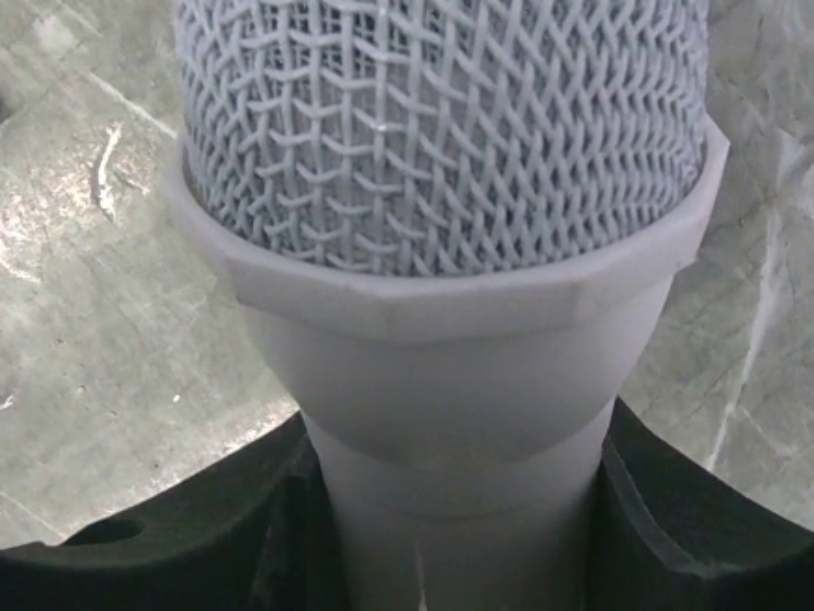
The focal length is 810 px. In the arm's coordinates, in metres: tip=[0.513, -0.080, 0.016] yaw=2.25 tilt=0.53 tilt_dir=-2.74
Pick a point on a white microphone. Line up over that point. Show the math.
White microphone: at (434, 77)
Spot straight below the gripper: (471, 377)
Gap right in the picture ≈ -0.010 m
Gap up in the picture ≈ 0.062 m
Picture right, in the arm's axes = (cos(yaw), sin(yaw)) = (cos(2.25), sin(2.25)) = (-0.628, 0.778)
Picture up, in the arm's axes = (-sin(yaw), cos(yaw)) = (-0.778, -0.628)
Move = gap right × picture right + gap up × picture up = -0.010 × (-0.628, 0.778) + 0.062 × (-0.778, -0.628) = (-0.042, -0.047) m
Target = tip + move = (0.513, -0.080) + (-0.042, -0.047) = (0.471, -0.127) m
Length of the move = √((-0.042)² + (-0.047)²) = 0.063 m
Lined up before the move (within 0.02 m)? 0.063 ≥ 0.02, so no
